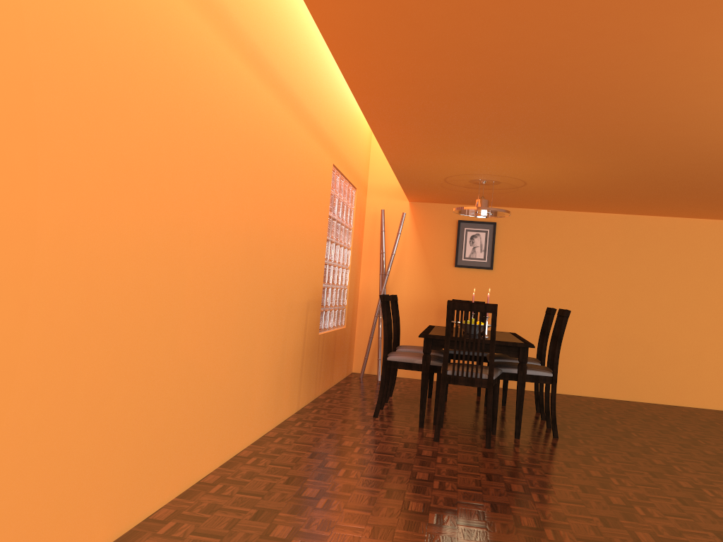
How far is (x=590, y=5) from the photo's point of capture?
6.08ft

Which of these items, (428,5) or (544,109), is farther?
(544,109)

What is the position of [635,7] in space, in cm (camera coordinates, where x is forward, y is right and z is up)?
(184, 81, 78)

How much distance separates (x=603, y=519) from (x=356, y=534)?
1.03 meters

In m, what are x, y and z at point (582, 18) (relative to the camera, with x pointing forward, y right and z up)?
(1.94, 0.69, 0.78)

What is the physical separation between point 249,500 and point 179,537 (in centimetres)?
41

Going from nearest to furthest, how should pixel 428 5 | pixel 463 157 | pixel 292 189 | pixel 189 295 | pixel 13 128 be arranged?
pixel 13 128 < pixel 428 5 < pixel 189 295 < pixel 292 189 < pixel 463 157

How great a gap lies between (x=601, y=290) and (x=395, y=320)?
231cm

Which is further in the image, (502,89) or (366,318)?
(366,318)

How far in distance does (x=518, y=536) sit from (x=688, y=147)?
228 cm

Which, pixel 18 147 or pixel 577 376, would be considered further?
pixel 577 376

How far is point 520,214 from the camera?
5.96m

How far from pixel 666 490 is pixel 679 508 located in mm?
271

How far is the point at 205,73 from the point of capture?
2289 mm

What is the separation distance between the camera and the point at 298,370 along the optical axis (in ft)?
13.1

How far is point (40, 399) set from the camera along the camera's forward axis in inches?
59.4

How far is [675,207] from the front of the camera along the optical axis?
5.20 meters

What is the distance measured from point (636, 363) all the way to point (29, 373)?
5.45 meters

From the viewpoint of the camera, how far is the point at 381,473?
2832mm

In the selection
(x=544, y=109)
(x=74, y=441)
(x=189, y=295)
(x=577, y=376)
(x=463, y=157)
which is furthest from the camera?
(x=577, y=376)

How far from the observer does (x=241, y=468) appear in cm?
272

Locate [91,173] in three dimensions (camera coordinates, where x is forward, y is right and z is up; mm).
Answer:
(1643, -709, 255)

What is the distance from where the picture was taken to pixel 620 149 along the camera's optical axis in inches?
138
